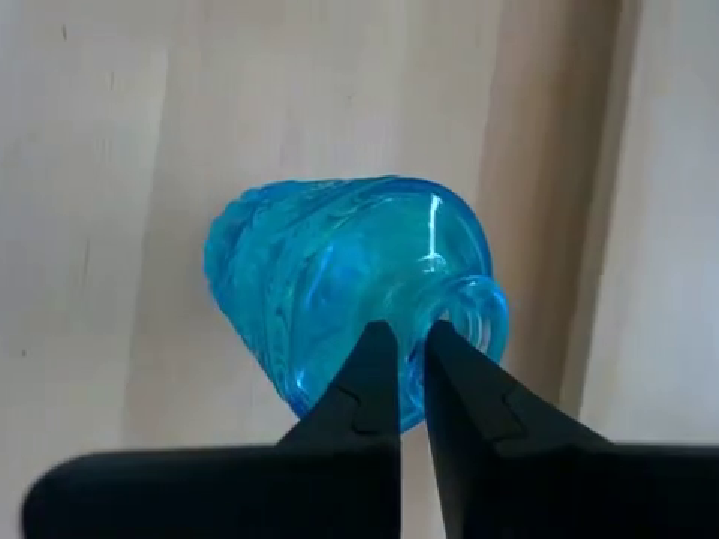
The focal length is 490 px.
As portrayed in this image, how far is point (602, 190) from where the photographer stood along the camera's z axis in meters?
0.213

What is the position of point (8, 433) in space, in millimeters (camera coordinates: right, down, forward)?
(-120, 56, 163)

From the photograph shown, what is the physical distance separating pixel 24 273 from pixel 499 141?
202 mm

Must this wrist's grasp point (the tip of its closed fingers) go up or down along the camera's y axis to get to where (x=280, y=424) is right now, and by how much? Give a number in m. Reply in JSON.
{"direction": "down", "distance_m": 0.045}

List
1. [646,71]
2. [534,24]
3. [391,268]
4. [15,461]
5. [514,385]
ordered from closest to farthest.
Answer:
[514,385] < [391,268] < [15,461] < [646,71] < [534,24]

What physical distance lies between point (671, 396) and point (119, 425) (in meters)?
0.234

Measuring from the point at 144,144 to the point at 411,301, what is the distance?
120 millimetres

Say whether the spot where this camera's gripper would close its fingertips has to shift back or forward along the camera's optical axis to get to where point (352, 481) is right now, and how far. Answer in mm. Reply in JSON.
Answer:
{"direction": "back", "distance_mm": 75}

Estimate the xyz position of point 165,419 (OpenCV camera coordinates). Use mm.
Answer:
(-73, 57, 182)

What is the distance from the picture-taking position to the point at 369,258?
0.116 m

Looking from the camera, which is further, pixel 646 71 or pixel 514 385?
pixel 646 71

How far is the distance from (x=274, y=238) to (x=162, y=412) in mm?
92

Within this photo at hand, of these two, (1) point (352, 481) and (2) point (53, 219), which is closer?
(1) point (352, 481)

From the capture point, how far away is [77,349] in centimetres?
16.9

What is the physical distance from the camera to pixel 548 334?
248mm

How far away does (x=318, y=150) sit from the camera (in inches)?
7.81

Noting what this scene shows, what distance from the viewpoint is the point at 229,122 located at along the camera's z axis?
0.185m

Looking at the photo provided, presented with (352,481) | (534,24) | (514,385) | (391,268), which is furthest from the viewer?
(534,24)

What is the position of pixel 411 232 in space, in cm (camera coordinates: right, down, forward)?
(1.3, -0.9, 11.9)

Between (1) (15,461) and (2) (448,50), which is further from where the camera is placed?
(2) (448,50)

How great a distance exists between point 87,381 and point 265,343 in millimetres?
88

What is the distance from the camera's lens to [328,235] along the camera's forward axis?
0.383ft

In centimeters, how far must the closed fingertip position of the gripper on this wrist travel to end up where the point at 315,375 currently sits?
2.2

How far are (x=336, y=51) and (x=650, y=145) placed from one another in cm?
14.1

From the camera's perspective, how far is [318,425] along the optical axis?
0.063m

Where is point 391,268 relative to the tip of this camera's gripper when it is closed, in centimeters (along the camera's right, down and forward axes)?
(-0.2, -1.8, 0.7)

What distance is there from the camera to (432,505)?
228 mm
